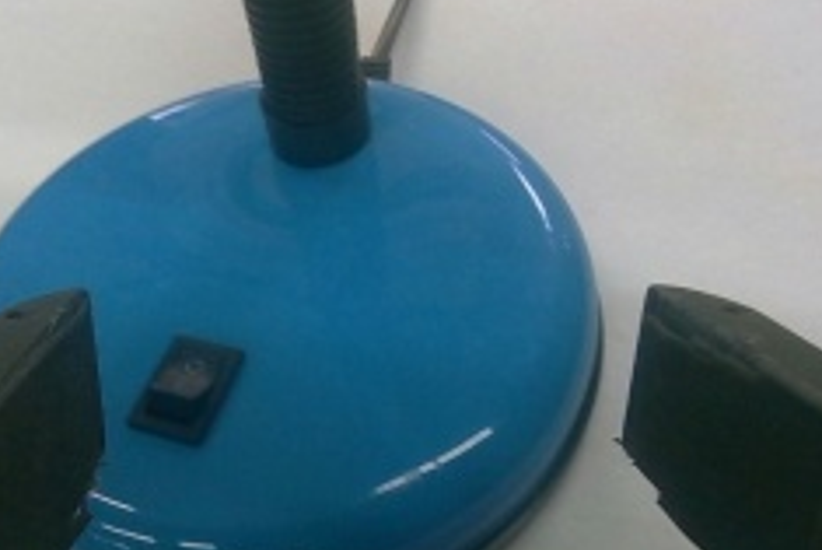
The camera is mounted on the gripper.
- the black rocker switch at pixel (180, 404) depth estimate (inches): 5.3
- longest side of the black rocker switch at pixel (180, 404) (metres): 0.020
